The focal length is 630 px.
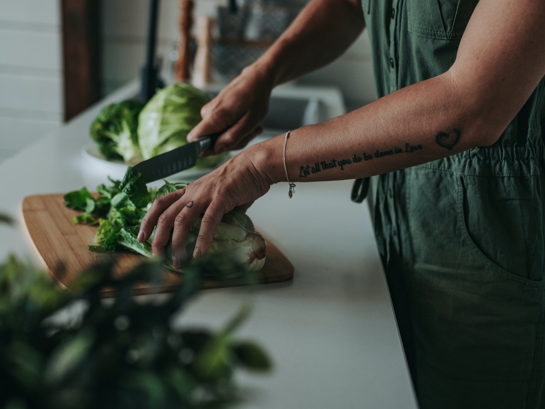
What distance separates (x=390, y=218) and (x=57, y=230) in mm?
533

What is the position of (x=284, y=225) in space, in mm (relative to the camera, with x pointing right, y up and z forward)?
(20, -36, 1068)

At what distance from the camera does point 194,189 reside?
32.7 inches

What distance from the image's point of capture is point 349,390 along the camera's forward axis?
2.05 feet

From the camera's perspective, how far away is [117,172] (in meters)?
1.28

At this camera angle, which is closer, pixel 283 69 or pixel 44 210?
pixel 44 210

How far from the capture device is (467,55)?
743mm

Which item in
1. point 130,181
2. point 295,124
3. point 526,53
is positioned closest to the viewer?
point 526,53

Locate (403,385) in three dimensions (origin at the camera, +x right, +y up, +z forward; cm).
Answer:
(13, -18, 64)

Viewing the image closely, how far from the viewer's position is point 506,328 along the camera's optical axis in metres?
0.95

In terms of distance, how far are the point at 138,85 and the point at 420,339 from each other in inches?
57.9

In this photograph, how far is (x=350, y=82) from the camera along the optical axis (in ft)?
7.93

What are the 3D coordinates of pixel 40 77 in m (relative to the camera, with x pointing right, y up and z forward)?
(-0.92, 0.50, 2.47)

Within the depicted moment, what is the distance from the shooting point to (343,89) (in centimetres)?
243

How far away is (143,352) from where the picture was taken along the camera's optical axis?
0.38 meters

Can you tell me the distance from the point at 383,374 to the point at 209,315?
0.71 feet

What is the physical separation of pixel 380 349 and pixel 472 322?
0.30 m

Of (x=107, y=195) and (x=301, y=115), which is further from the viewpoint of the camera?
(x=301, y=115)

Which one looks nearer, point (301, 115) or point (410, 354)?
point (410, 354)

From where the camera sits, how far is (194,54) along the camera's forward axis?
2180 mm

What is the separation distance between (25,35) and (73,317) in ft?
6.84

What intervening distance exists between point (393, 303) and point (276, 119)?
1.09 m

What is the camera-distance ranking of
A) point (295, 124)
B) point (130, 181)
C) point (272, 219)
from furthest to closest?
point (295, 124)
point (272, 219)
point (130, 181)
